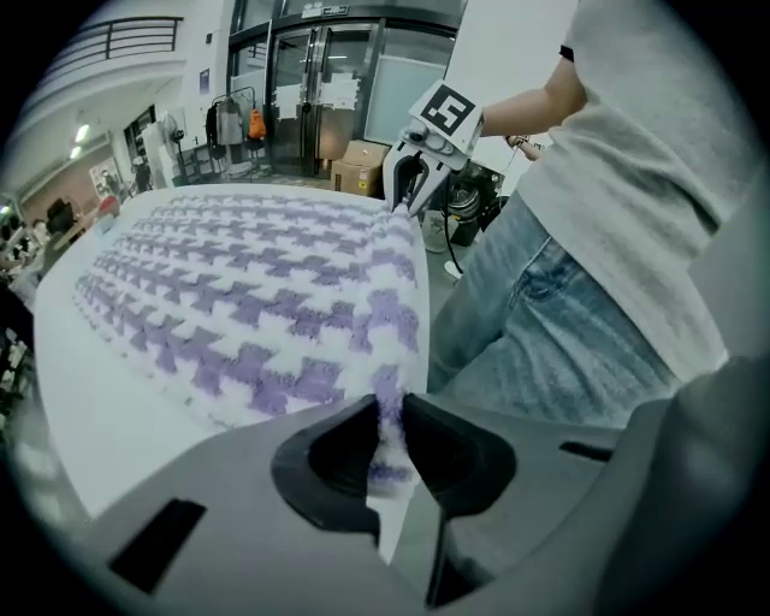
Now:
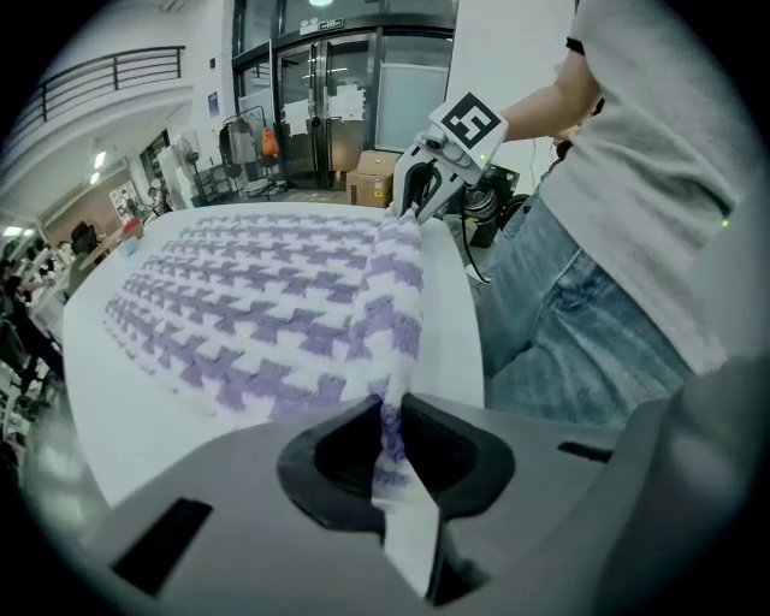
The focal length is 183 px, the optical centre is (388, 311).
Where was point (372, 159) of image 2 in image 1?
[359, 149]
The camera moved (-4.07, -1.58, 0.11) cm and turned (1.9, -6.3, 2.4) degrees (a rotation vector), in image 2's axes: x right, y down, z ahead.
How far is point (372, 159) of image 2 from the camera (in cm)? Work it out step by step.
Same point in image 1: (359, 149)
Lens distortion: too large to triangulate
Estimated depth ≈ 340.6 cm
